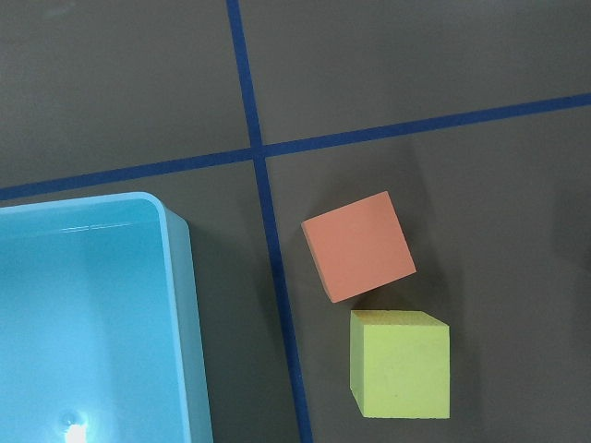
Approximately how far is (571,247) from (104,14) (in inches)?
17.21

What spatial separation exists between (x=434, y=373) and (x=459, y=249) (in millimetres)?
110

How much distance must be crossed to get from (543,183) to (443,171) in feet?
0.282

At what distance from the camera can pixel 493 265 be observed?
36.0 centimetres

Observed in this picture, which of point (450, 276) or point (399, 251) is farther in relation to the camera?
point (450, 276)

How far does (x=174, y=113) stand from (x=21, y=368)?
242mm

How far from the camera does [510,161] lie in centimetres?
36.2

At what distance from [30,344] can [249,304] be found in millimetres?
180

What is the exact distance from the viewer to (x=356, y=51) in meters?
0.360

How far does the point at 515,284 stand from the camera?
36.0 centimetres

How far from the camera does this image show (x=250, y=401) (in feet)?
1.160

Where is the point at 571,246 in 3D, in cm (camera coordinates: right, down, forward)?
(23.3, 2.0, 36.2)

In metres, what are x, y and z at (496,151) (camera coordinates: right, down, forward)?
(0.169, -0.060, 0.361)

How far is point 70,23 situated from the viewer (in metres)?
0.354

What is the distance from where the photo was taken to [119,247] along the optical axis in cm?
34.9

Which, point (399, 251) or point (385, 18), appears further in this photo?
point (385, 18)

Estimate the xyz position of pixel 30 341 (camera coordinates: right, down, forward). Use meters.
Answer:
(-0.215, 0.096, 0.346)

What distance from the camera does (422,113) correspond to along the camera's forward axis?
1.183ft

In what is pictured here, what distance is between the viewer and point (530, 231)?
1.185 ft

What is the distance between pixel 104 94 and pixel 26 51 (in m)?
0.074

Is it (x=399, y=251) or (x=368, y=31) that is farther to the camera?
(x=368, y=31)
